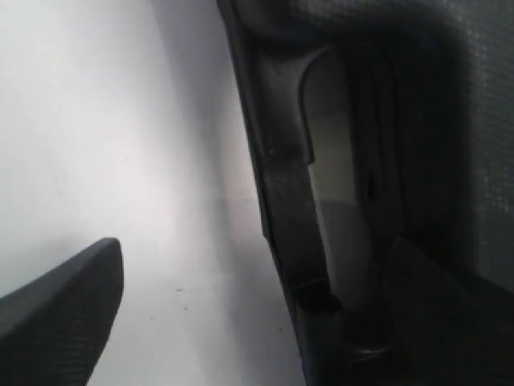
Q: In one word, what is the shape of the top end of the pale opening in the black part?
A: curved
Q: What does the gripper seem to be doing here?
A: approaching a black plastic part
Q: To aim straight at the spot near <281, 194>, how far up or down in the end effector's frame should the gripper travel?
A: Up by 3cm.
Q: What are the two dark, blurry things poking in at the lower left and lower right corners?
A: the gripper's fingers
